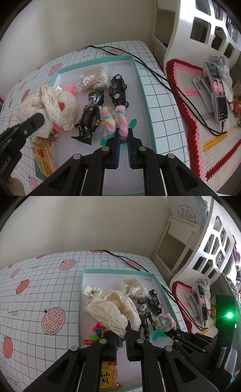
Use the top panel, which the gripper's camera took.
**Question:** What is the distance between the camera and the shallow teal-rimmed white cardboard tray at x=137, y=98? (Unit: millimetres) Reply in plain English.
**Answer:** The shallow teal-rimmed white cardboard tray at x=137, y=98 appears at a camera distance of 183 millimetres.

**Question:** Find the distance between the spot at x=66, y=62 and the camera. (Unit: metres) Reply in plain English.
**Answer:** The distance between the lens and the spot at x=66, y=62 is 0.294 metres.

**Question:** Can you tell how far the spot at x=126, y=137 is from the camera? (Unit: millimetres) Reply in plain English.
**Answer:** In camera coordinates, the spot at x=126, y=137 has a depth of 101 millimetres.

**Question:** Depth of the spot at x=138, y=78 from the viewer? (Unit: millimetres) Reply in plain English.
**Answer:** The spot at x=138, y=78 appears at a camera distance of 179 millimetres.

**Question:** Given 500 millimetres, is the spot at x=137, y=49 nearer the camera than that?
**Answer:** yes

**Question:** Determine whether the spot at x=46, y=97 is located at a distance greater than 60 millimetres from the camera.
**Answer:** yes

